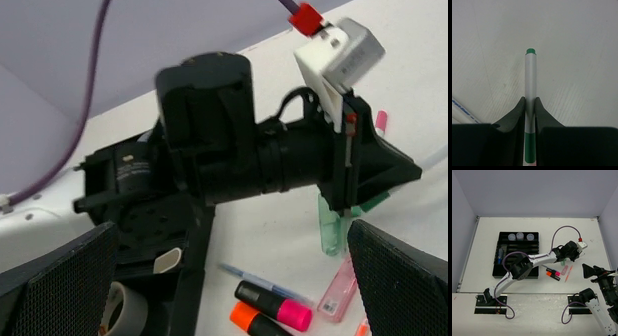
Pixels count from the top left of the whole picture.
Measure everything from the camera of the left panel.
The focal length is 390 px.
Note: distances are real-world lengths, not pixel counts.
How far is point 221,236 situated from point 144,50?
1.733 ft

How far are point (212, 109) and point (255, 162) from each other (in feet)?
0.206

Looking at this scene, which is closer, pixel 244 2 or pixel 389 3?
pixel 389 3

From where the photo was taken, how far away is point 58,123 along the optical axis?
1.111 m

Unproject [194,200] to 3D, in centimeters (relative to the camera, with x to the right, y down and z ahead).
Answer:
(-2.2, 2.5, 30.1)

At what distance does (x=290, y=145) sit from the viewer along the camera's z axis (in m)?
0.315

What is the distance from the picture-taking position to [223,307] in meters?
0.493

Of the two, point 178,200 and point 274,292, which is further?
point 274,292

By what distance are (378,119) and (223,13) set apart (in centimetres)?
42.7

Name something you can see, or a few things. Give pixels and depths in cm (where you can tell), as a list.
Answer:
- clear green tube (331, 227)
- clear pink tube (337, 289)
- thin blue pen (249, 278): 48.9 cm
- grey tape roll (124, 312): 52.6 cm

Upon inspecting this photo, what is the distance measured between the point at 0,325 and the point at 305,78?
0.276 meters

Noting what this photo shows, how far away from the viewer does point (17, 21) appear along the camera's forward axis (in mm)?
889

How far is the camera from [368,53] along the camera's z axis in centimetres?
27.1

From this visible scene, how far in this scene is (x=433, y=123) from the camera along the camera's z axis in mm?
466

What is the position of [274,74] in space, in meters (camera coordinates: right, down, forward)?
(0.092, -0.169, 0.711)

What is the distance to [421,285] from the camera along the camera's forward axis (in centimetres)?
9.1

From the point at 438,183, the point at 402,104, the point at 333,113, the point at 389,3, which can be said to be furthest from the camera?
the point at 389,3

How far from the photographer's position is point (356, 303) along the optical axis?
399mm
